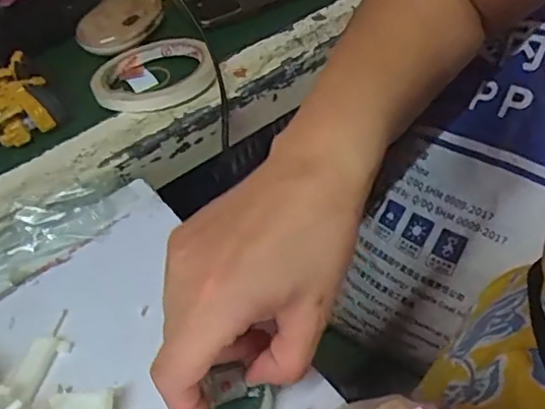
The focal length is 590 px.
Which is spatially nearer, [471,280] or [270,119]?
[270,119]

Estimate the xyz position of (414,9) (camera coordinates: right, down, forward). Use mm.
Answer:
(81, -112, 338)

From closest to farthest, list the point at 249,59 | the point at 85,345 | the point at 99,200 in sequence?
the point at 85,345 < the point at 99,200 < the point at 249,59

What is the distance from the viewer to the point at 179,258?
26.0 cm

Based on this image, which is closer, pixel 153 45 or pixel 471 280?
pixel 153 45

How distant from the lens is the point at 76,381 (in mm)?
328

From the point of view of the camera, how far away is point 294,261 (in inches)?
10.04

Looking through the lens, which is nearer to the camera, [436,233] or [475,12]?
[475,12]

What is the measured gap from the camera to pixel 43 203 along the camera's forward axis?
39.1 centimetres

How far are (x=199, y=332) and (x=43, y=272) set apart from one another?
177 mm

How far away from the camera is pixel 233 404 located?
0.292m

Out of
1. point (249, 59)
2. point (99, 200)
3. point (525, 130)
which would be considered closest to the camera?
point (99, 200)

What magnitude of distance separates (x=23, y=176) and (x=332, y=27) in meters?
0.275

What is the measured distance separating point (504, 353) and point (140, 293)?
232 millimetres

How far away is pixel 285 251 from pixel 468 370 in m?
0.202

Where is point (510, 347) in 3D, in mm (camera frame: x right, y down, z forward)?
(154, 92, 380)

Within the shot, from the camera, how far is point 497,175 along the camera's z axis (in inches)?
32.91

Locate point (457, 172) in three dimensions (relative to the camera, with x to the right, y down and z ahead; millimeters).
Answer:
(268, -46, 855)

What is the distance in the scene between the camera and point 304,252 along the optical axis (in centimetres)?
25.7

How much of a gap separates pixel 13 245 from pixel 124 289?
0.078 metres

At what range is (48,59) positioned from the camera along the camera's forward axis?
491 mm

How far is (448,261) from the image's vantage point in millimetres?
849

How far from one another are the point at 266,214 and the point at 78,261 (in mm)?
173
